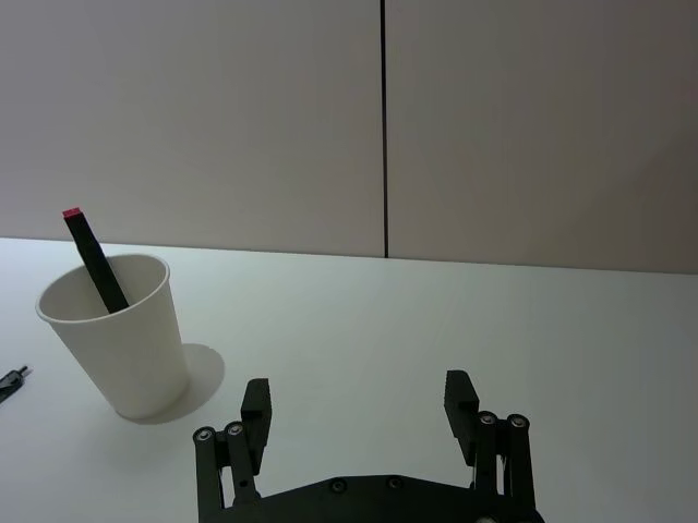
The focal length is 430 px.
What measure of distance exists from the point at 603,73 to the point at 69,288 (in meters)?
0.48

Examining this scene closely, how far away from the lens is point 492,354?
1.294 feet

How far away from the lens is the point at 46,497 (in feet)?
0.99

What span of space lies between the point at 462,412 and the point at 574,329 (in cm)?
31.8

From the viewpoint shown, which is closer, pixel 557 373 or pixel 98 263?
pixel 98 263

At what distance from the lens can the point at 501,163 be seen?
1.452 ft

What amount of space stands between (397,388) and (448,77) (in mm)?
292

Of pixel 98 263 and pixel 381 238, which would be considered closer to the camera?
pixel 98 263

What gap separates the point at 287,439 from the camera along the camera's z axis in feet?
1.08

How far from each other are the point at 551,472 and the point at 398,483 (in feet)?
0.81

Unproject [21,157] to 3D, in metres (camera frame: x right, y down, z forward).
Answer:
(-0.425, -0.137, 0.556)

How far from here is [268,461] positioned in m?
0.32

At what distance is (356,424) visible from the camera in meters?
0.34

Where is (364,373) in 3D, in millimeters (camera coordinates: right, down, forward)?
(16, 99, 384)

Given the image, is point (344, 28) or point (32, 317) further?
point (32, 317)

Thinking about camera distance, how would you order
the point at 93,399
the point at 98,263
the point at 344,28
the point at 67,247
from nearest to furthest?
the point at 98,263 < the point at 93,399 < the point at 344,28 < the point at 67,247

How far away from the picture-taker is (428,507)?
10.3cm

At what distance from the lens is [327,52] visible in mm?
418

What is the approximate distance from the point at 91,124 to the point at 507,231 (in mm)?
508

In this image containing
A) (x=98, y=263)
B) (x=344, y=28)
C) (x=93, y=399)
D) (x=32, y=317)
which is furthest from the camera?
(x=32, y=317)

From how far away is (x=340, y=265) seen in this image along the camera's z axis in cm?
53.1

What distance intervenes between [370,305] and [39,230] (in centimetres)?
50.6

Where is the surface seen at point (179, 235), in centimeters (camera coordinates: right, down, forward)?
(-22.7, -3.6, 58.3)
